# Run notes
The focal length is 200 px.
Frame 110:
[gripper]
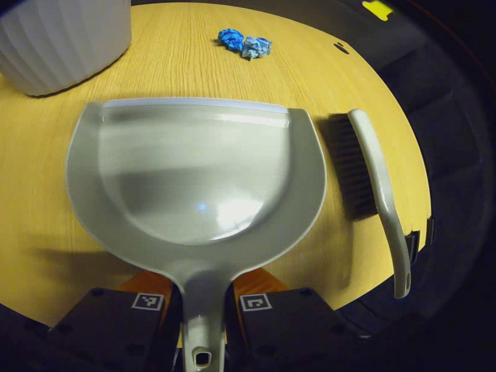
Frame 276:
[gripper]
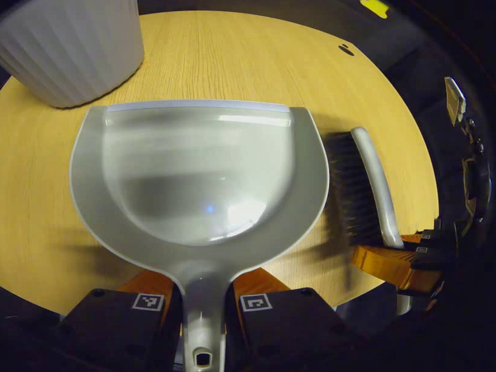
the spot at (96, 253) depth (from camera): 13.9 centimetres
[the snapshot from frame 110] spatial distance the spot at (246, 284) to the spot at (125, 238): 9.0 centimetres
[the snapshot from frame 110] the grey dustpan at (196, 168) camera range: 15.8 centimetres
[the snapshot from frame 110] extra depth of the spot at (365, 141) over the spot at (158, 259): 7.9 centimetres
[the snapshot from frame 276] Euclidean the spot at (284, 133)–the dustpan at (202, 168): 9.0 centimetres
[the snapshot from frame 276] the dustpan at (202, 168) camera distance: 16.2 centimetres
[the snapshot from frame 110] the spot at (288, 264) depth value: 18.1 centimetres
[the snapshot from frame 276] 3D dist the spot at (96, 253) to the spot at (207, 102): 20.1 centimetres
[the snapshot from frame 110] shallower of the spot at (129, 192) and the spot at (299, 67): the spot at (129, 192)
